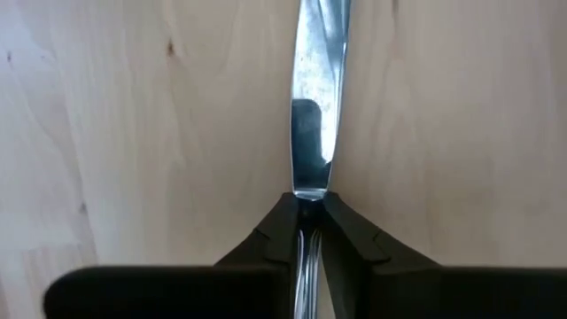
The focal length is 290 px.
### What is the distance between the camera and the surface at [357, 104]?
4.2 in

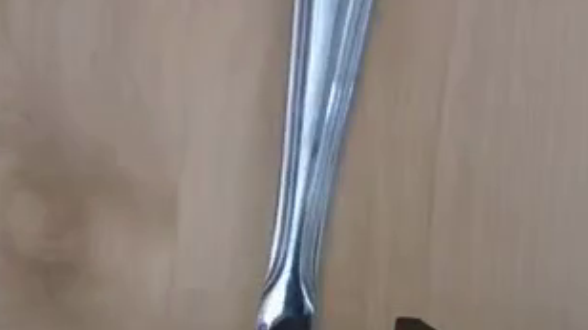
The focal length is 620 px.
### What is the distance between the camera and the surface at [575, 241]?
5.3 in

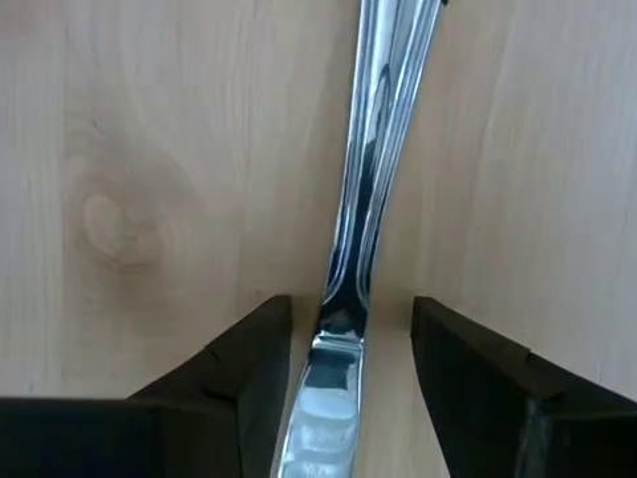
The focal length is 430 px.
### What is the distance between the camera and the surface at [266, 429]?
3.1 in

